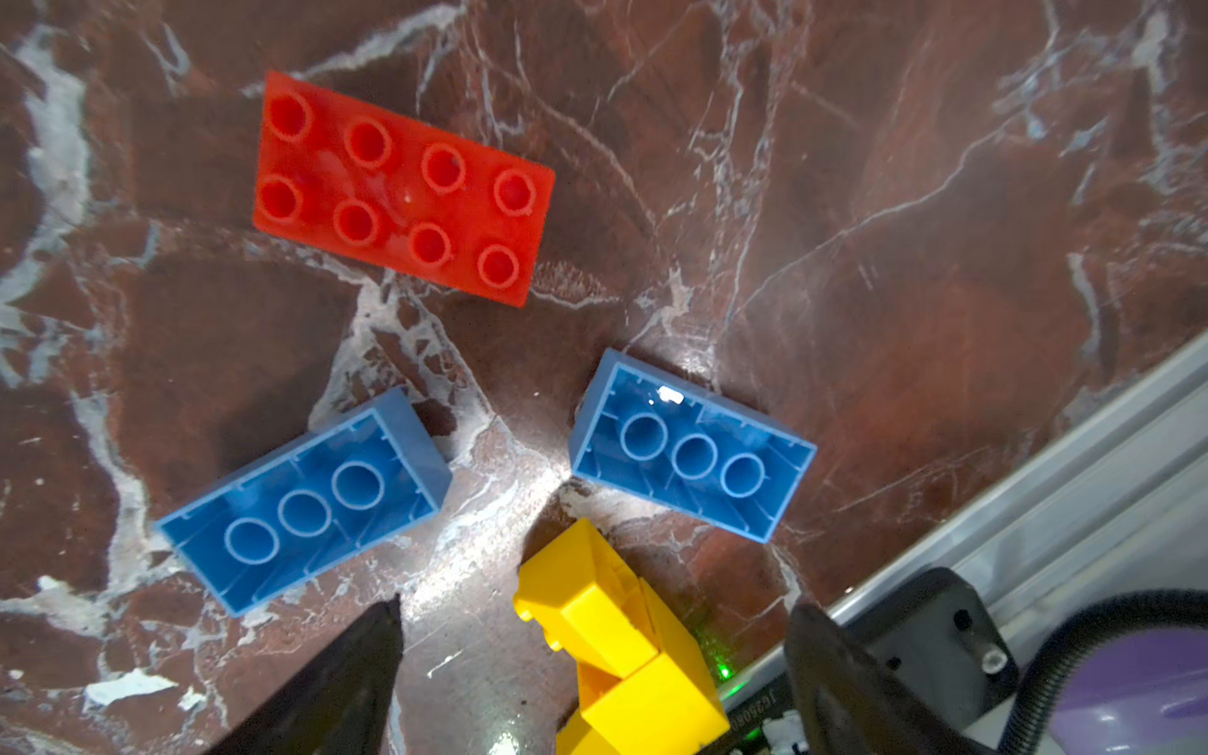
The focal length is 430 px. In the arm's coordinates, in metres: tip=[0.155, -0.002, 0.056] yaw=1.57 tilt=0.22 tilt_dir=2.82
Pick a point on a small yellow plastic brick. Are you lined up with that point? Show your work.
Small yellow plastic brick: pixel (581, 591)
Where the gripper would land: (572, 498)
Gap right in the image ≈ 0.000 m
Gap up in the image ≈ -0.010 m
Image right, in the arm's axes = (cos(yaw), sin(yaw)) = (cos(1.57), sin(1.57)) = (0.001, 1.000)
Image up, in the arm's axes = (-sin(yaw), cos(yaw)) = (-1.000, 0.001)
Move = gap right · image right + gap up · image up = 0.000 · (0.001, 1.000) + (-0.010) · (-1.000, 0.001) = (0.010, 0.000) m
New position = tip + move = (0.155, -0.002) + (0.010, 0.000) = (0.165, -0.002) m
Length of the move = √(0.010² + 0.000²) = 0.010 m
Lined up (within 0.02 m)? 0.010 < 0.02, so yes
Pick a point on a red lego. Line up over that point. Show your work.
Red lego: pixel (375, 187)
Where the gripper would land: (572, 498)
Gap right in the image ≈ -0.046 m
Gap up in the image ≈ 0.088 m
Image right, in the arm's axes = (cos(yaw), sin(yaw)) = (cos(1.57), sin(1.57)) = (0.001, 1.000)
Image up, in the arm's axes = (-sin(yaw), cos(yaw)) = (-1.000, 0.001)
Move = gap right · image right + gap up · image up = -0.046 · (0.001, 1.000) + 0.088 · (-1.000, 0.001) = (-0.088, -0.046) m
New position = tip + move = (0.155, -0.002) + (-0.088, -0.046) = (0.067, -0.048) m
Length of the move = √((-0.088)² + (-0.046)²) = 0.099 m
Lined up before the move (within 0.02 m)? 0.099 ≥ 0.02, so no
